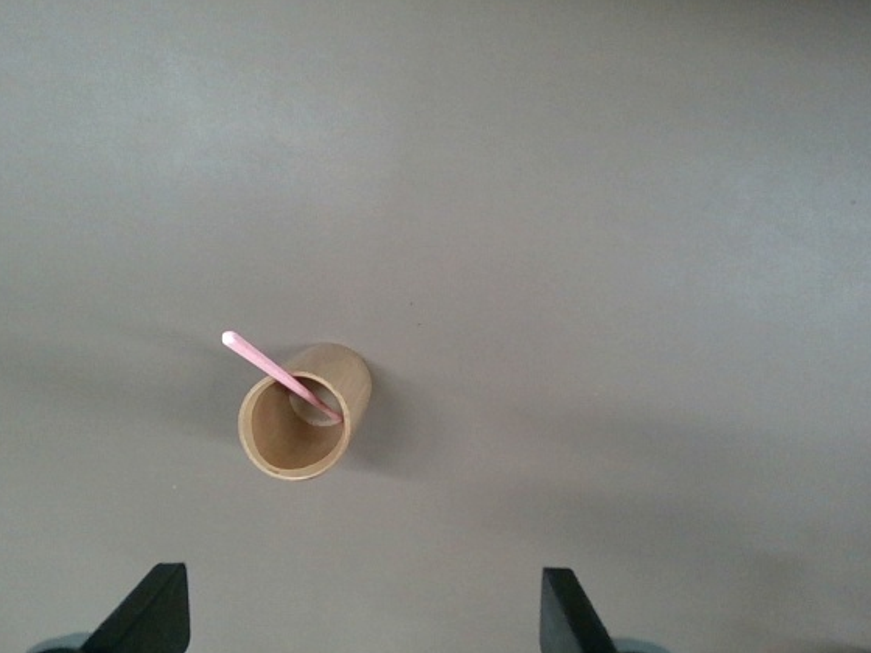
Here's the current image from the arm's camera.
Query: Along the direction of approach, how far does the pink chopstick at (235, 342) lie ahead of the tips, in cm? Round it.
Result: Approx. 18 centimeters.
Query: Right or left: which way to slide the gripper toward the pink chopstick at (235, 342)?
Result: Left.
